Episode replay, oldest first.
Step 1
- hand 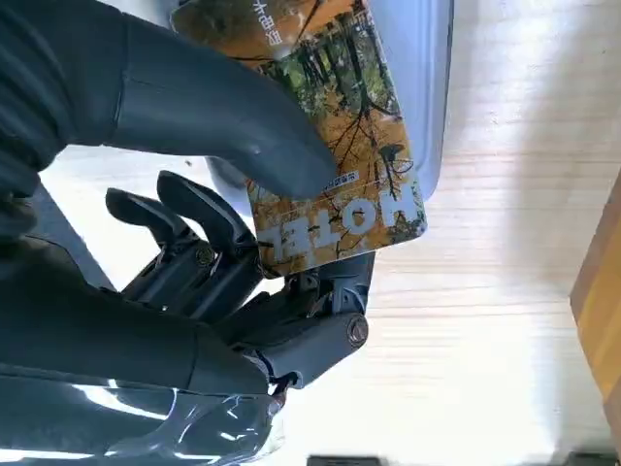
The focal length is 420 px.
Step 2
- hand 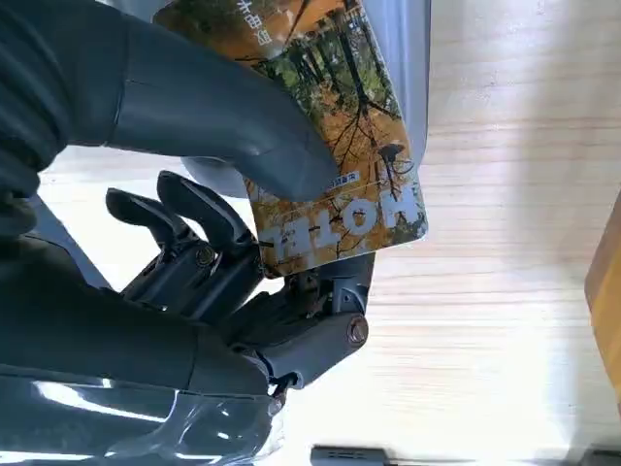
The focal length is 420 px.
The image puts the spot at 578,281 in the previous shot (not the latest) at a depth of 222 millimeters.
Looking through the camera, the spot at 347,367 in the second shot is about 294 millimeters away.
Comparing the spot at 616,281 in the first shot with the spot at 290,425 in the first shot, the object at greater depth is the spot at 290,425 in the first shot.
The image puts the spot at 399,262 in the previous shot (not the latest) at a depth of 242 millimeters.
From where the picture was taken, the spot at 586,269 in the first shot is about 211 millimeters away.
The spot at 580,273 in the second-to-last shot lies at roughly 218 millimeters from the camera.
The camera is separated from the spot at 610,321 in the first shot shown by 184 millimeters.
